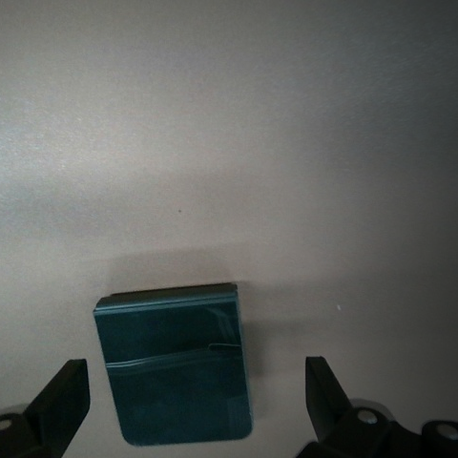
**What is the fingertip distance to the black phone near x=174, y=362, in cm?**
2.3

